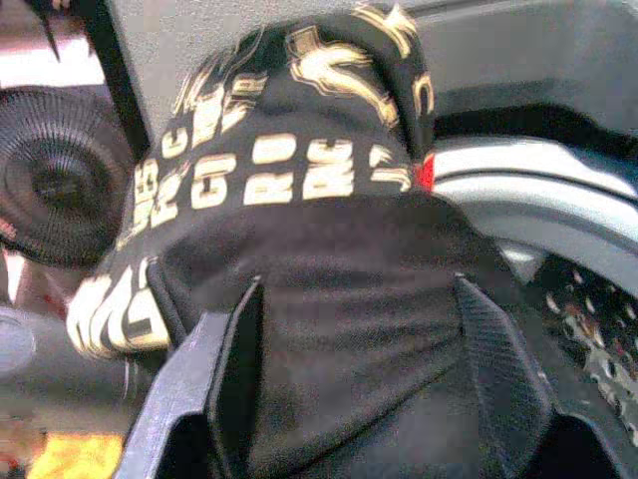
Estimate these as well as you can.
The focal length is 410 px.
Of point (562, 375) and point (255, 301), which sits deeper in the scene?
point (255, 301)
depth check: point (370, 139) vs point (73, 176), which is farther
point (73, 176)
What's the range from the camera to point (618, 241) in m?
0.371 m
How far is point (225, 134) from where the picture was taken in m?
0.211 m
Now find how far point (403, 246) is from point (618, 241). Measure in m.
0.354 m
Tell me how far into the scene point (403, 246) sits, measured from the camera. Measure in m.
0.122 m
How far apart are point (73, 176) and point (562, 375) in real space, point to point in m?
0.786 m
